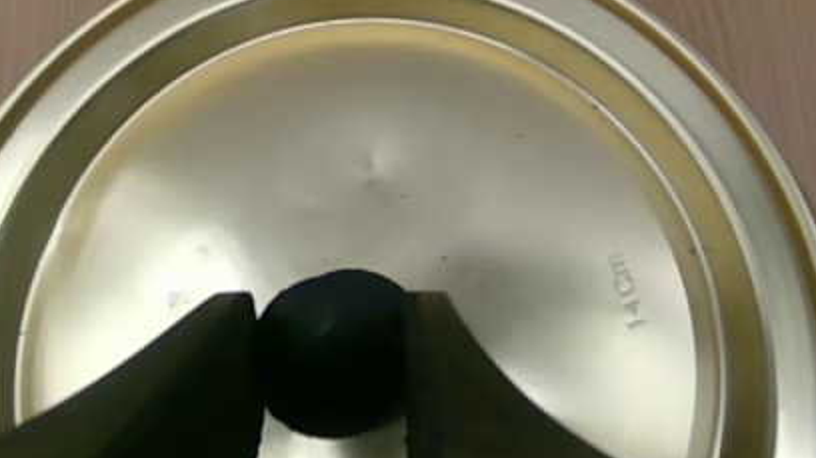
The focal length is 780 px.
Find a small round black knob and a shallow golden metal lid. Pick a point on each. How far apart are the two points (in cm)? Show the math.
Small round black knob: at (335, 359), depth ~ 11.8 cm
Shallow golden metal lid: at (421, 149), depth ~ 14.8 cm
Offset across the image ~ 3.4 cm
Depth offset = 14.8 - 11.8 = 3.0 cm
Distance = sqrt(offset across the image**2 + depth offset**2) = sqrt(3.4**2 + 3.0**2) = 4.5 cm
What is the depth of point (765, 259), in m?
0.136
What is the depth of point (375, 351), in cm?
11.9
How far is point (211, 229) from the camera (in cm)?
14.6
